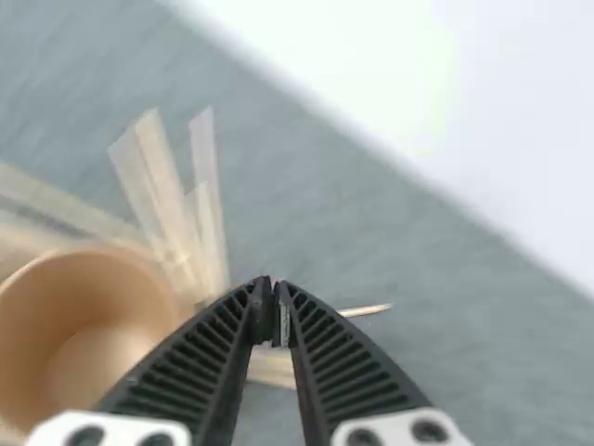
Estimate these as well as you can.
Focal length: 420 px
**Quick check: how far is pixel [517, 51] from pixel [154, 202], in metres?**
0.403 metres

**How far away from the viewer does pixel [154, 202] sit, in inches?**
16.5 inches

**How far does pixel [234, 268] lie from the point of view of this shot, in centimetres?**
41.1 centimetres

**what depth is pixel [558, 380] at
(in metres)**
0.465 metres

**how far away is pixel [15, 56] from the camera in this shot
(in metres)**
0.460 metres

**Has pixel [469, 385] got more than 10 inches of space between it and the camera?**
yes

